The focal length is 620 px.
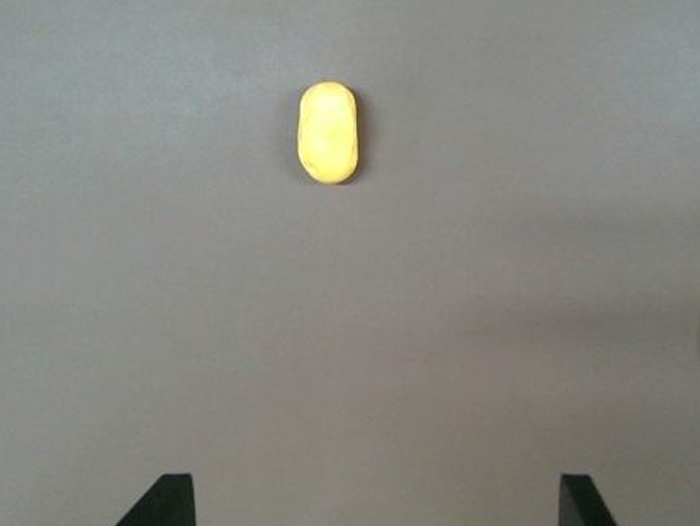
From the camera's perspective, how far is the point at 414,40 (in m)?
0.591

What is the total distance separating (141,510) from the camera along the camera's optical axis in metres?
0.133

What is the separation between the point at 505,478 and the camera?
663mm

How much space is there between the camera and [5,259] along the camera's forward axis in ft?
2.217

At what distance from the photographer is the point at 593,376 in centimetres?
63.1

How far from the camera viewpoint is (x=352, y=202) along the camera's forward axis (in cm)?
62.6

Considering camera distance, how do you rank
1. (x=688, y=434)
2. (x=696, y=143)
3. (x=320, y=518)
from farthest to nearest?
(x=320, y=518)
(x=688, y=434)
(x=696, y=143)

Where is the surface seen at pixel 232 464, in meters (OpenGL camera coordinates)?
(-0.128, -0.223, -0.695)

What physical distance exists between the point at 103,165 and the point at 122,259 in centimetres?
9.6

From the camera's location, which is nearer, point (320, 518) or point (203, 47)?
point (203, 47)

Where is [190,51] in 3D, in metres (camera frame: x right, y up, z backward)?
(-0.150, 0.201, -0.614)

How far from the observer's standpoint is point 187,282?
660 millimetres

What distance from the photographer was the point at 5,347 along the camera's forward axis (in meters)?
0.695

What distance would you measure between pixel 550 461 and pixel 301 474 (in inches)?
10.85

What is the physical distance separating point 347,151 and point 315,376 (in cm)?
24.4

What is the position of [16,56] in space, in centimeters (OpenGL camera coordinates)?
(-31.6, 19.7, -63.2)

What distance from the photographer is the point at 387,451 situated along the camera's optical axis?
26.46 inches

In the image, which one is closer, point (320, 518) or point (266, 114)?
point (266, 114)

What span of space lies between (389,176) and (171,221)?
0.736 ft

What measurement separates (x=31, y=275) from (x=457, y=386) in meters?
0.459

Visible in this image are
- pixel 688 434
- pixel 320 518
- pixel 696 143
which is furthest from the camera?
pixel 320 518

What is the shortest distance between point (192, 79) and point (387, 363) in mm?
343

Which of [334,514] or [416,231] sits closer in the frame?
[416,231]
